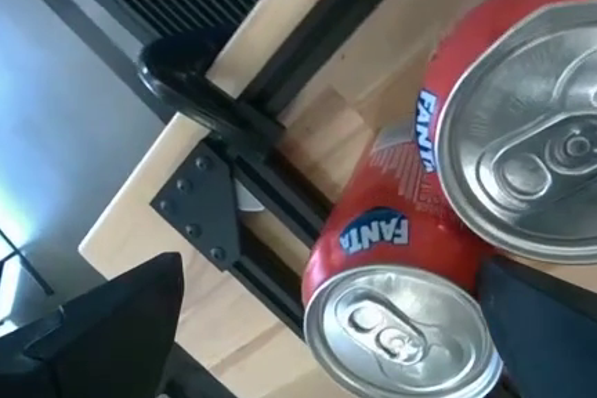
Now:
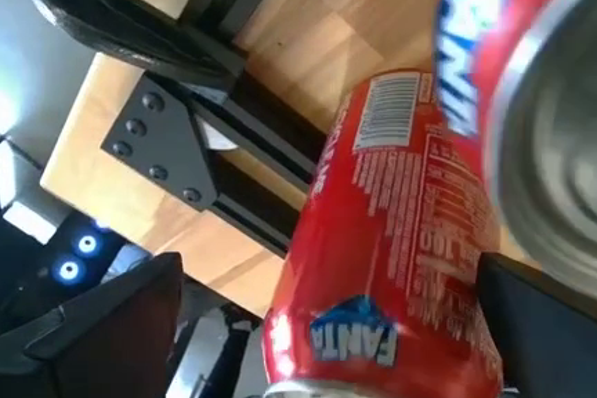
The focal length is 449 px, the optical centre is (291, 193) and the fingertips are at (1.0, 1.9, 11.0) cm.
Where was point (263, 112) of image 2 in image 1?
[289, 181]
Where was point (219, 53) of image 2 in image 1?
[264, 125]
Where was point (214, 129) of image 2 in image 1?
[248, 191]
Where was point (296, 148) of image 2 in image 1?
[313, 211]
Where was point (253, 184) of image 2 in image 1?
[269, 253]
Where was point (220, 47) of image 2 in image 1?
[266, 120]
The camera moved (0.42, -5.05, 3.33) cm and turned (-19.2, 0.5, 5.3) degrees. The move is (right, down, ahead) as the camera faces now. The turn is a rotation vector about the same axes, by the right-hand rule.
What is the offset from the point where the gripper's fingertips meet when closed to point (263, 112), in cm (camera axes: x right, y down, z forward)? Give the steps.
In image 1: (289, 181)
Lens distortion: small
Corrected for the turn = (289, 181) rotated by (19.2, -0.5, -5.3) degrees = (276, 24)
Disparity in y = 24 - 112 = -88 px
Pixels from centre = 24 - 193 = -169 px
Depth = (focal length * move down - pixels from centre * move ahead) / disparity = (449 * (-5.05) - (-169) * 3.33) / (-88) = (-2267.45 - (-562.77)) / (-88) = -1704.68 / (-88) = 19.4 cm
Right of the camera = (x - centre x) * depth / focal length = (263 - 291) * 19.4 / 449 = -1.2 cm
Down from the camera = (y - centre y) * depth / focal length = (112 - 193) * 19.4 / 449 = -3.5 cm
From the fingertips = (right, down, depth) - fingertips = (-1.2, -3.5, 19.4) - (1.0, 1.9, 11.0) = (-2.2, -5.4, 8.4) cm
Would closing now pinch that exact spot? no
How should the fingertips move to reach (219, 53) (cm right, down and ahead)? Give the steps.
In image 1: (264, 125)
Lens distortion: small
Corrected for the turn = (264, 125) rotated by (19.2, -0.5, -5.3) degrees = (242, -40)
Disparity in y = -40 - 53 = -93 px
Pixels from centre = -40 - 193 = -233 px
Depth = (focal length * move down - pixels from centre * move ahead) / disparity = (449 * (-5.05) - (-233) * 3.33) / (-93) = (-2267.45 - (-775.89)) / (-93) = -1491.56 / (-93) = 16.0 cm
Right of the camera = (x - centre x) * depth / focal length = (219 - 291) * 16.0 / 449 = -2.6 cm
Down from the camera = (y - centre y) * depth / focal length = (53 - 193) * 16.0 / 449 = -5.0 cm
From the fingertips = (right, down, depth) - fingertips = (-2.6, -5.0, 16.0) - (1.0, 1.9, 11.0) = (-3.6, -6.9, 5.0) cm
Would closing now pinch that exact spot? no
